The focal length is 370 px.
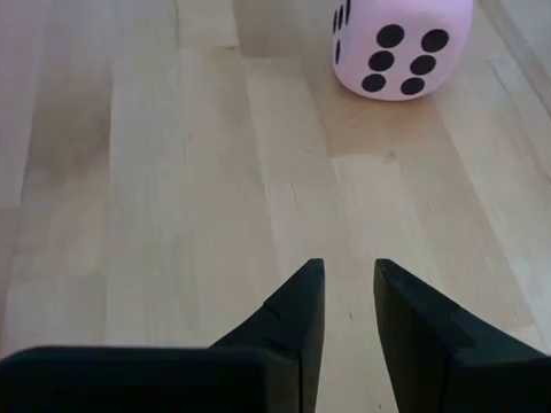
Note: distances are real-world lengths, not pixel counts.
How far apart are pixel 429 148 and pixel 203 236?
16.0 centimetres

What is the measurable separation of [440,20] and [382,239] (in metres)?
0.132

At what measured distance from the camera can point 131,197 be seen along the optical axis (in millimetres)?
227

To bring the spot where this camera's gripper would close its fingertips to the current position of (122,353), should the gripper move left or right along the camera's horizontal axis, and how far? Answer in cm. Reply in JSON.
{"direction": "left", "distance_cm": 3.5}

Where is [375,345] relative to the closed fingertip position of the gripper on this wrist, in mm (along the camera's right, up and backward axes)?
(31, -52, -79)

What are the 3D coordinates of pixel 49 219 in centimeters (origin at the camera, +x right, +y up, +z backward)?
(-12.6, -0.8, -22.1)

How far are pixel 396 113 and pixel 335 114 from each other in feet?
0.148

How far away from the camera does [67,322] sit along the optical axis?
194 mm

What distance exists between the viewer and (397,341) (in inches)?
3.15

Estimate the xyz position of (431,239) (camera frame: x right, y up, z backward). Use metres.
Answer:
(0.094, -0.020, -0.216)

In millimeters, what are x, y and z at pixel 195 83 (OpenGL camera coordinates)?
(-55, 87, -269)

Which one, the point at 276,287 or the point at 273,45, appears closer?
the point at 276,287

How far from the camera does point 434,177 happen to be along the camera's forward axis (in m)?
0.237

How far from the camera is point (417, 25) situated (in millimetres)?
212

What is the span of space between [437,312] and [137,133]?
22.6cm

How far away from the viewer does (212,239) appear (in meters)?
0.215

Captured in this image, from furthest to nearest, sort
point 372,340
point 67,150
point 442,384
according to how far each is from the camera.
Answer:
point 67,150, point 372,340, point 442,384

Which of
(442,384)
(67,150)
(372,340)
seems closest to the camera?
(442,384)

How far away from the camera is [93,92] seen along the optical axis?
0.860ft

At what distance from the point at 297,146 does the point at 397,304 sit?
17.8cm

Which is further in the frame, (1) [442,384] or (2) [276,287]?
(2) [276,287]

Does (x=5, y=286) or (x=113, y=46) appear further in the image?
(x=113, y=46)

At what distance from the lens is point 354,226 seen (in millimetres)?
220

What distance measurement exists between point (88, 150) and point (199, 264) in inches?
4.13

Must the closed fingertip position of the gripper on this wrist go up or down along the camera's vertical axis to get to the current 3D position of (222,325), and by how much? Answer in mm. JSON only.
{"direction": "down", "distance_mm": 41}

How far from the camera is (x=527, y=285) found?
202mm

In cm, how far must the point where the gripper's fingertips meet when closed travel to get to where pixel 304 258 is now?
10.2
